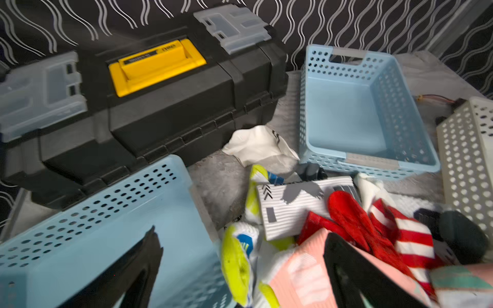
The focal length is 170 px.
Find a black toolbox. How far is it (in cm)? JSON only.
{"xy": [182, 117], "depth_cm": 24.5}
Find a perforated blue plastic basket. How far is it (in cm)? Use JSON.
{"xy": [55, 257], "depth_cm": 27.9}
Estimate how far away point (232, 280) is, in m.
0.183
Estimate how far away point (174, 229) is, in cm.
30.2
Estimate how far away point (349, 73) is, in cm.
45.9
